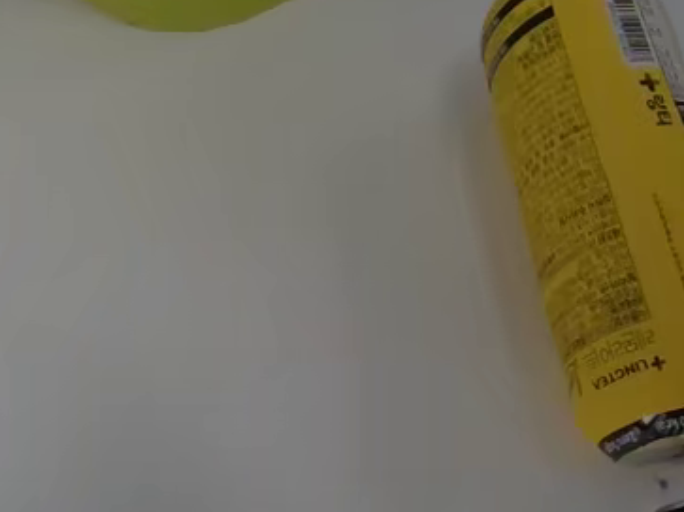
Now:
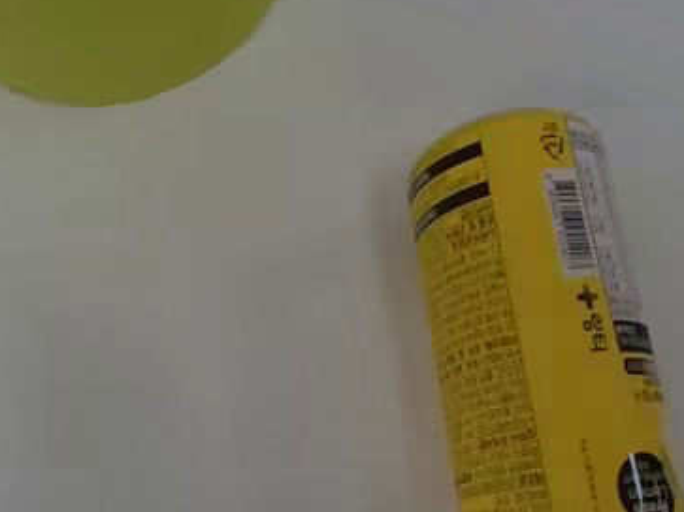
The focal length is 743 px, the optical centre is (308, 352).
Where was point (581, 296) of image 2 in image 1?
[643, 81]
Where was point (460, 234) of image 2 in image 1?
[530, 55]
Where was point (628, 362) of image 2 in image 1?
out of view
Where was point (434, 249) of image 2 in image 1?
[507, 77]
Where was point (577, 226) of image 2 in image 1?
[636, 30]
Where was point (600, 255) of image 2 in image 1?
[658, 52]
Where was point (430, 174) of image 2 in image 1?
[499, 17]
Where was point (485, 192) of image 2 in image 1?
[549, 15]
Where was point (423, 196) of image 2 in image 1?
[494, 39]
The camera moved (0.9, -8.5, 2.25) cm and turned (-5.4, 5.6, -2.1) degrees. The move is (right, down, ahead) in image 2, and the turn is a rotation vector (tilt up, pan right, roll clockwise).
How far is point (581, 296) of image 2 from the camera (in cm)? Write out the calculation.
Match in image 1: (643, 81)
Lens distortion: small
Corrected for the turn = (643, 81) rotated by (5.4, -5.6, 2.1) degrees = (581, 23)
Disparity in y = 23 - 296 = -273 px
Pixels from centre = 23 - 352 = -329 px
Depth = (focal length * move down - pixels from centre * move ahead) / disparity = (743 * (-8.5) - (-329) * 2.25) / (-273) = (-6315.5 - (-740.25)) / (-273) = -5575.25 / (-273) = 20.4 cm
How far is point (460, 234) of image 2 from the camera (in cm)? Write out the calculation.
Match in image 1: (530, 55)
Lens distortion: small
Corrected for the turn = (530, 55) rotated by (5.4, -5.6, 2.1) degrees = (473, -14)
Disparity in y = -14 - 234 = -248 px
Pixels from centre = -14 - 352 = -366 px
Depth = (focal length * move down - pixels from centre * move ahead) / disparity = (743 * (-8.5) - (-366) * 2.25) / (-248) = (-6315.5 - (-823.5)) / (-248) = -5492 / (-248) = 22.1 cm
